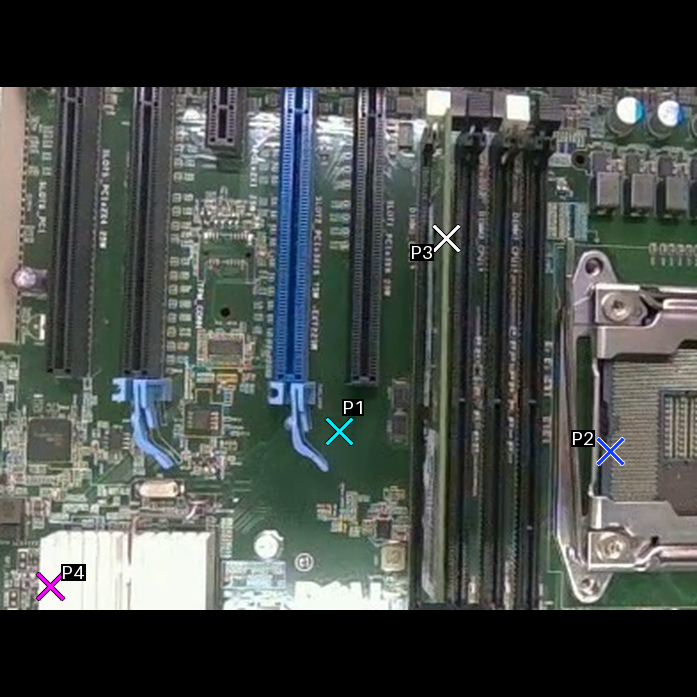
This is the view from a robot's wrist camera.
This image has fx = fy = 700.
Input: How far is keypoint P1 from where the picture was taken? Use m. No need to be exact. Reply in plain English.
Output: The estimated depth of keypoint P1 from the camera is 0.20 meters.
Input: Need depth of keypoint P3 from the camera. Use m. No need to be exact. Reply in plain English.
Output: From where the picture was taken, keypoint P3 is about 0.19 meters away.
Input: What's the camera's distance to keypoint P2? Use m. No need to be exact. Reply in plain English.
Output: The distance from the camera to keypoint P2 comes out to 0.20 meters.
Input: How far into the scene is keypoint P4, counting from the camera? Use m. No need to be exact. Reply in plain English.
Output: The depth of keypoint P4 is 0.19 meters.
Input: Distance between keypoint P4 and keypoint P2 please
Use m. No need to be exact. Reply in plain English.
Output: Keypoint P4 and keypoint P2 are 0.16 meters apart.
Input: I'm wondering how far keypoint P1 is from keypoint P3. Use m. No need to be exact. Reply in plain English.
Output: A string stretched from keypoint P3 to keypoint P1 would measure 0.06 meters.
